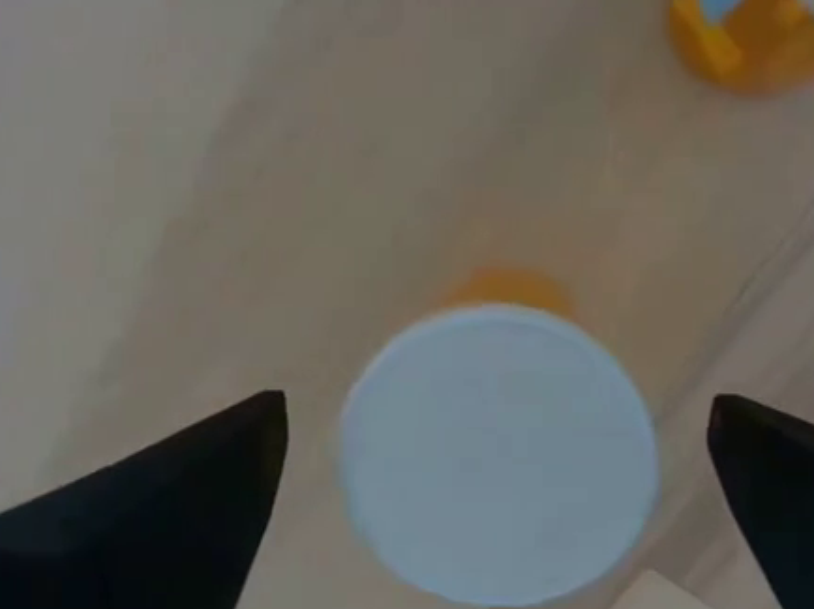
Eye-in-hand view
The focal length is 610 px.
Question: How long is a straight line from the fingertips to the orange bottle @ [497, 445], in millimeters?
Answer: Roughly 30 mm

